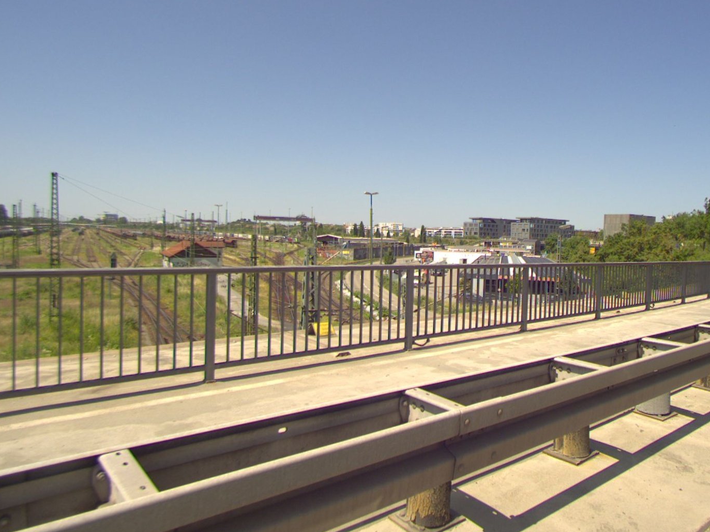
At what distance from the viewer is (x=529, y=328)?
7607mm

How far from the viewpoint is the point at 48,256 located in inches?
1978

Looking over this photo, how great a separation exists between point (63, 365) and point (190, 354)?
9778 millimetres

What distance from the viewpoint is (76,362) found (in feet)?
112

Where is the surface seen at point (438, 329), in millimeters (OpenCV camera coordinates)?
(1229, 886, 7390)

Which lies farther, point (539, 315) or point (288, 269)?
point (539, 315)

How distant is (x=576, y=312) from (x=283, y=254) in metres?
57.6

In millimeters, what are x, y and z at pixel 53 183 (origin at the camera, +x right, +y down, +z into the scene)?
(-27822, -7432, 50315)

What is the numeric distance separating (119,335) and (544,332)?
4482 cm

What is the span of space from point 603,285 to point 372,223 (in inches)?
1119

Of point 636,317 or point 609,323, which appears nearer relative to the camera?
point 609,323

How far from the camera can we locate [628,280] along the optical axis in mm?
9597

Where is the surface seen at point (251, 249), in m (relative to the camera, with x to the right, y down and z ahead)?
(-8.20, -1.29, 42.14)

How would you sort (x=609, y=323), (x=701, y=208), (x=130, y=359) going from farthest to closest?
(x=701, y=208), (x=130, y=359), (x=609, y=323)

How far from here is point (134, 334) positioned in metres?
48.1

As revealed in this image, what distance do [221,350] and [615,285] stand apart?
3838 centimetres

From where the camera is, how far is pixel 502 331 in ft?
24.2

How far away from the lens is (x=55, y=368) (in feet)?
109

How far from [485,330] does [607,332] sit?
6.42 ft

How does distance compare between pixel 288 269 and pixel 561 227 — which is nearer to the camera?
pixel 288 269

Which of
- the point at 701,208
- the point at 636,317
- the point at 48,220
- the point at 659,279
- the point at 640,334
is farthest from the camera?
the point at 701,208

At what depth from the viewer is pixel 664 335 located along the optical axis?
24.3 feet

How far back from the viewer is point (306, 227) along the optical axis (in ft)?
206
